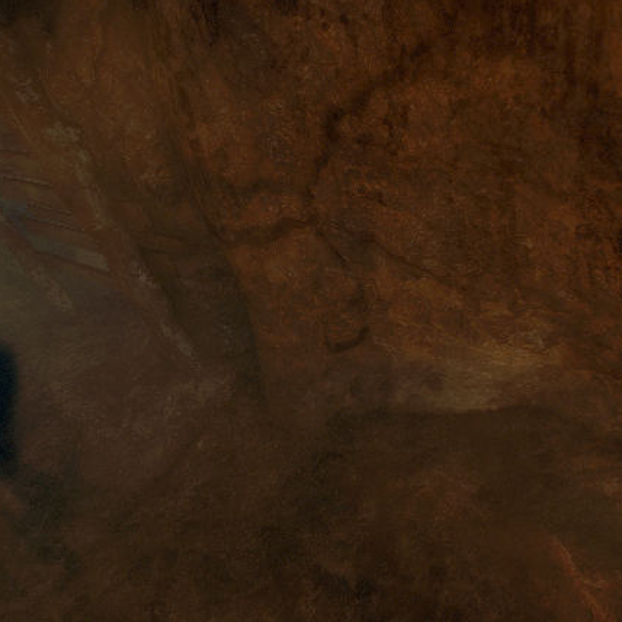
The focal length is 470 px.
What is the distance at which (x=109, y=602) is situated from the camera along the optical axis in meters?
3.63

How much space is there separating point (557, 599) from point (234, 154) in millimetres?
3688

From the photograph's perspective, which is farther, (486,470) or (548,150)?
(486,470)

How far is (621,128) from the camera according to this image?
1.88 metres

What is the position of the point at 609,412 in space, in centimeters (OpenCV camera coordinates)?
(226, 77, 327)

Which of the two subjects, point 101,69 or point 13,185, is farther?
point 13,185

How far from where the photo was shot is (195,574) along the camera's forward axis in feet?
11.7

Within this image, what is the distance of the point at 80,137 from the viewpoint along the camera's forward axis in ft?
12.7

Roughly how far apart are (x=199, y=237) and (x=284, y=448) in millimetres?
2135

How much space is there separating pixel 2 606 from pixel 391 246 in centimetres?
423

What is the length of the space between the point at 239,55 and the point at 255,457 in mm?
3156

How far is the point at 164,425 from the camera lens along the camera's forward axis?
16.0ft

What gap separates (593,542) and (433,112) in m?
3.09

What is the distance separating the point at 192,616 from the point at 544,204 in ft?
11.9

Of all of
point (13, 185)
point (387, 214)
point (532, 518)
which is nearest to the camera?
point (387, 214)

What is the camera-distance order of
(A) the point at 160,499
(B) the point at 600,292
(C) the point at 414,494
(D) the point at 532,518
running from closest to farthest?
(B) the point at 600,292 < (D) the point at 532,518 < (C) the point at 414,494 < (A) the point at 160,499

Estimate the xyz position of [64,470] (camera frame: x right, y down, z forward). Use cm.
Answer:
(-244, 161, 477)

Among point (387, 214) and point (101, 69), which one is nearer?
point (387, 214)

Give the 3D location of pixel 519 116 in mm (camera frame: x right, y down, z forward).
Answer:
(995, -910, 2201)

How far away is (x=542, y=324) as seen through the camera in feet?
10.5

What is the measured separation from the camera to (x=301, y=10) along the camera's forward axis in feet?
7.85

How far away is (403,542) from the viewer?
11.0 ft

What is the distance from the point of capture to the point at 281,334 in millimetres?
4144
